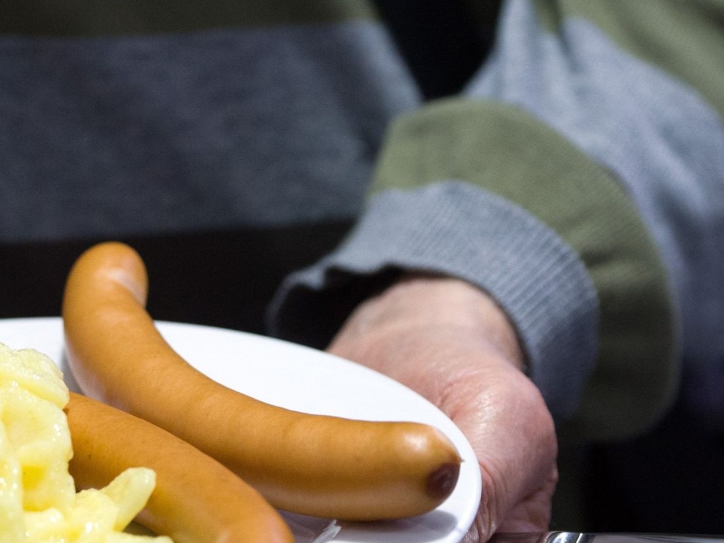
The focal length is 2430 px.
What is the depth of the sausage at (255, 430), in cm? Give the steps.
Edge pixels: (66, 284), (439, 506)
True size: about 11.1 cm
Apparent size = sqrt((439 - 66)^2 + (506 - 284)^2) = 434 px
Distance from the camera = focal length * true size / apparent size = 2430 * 11.1 / 434 = 62.1 cm
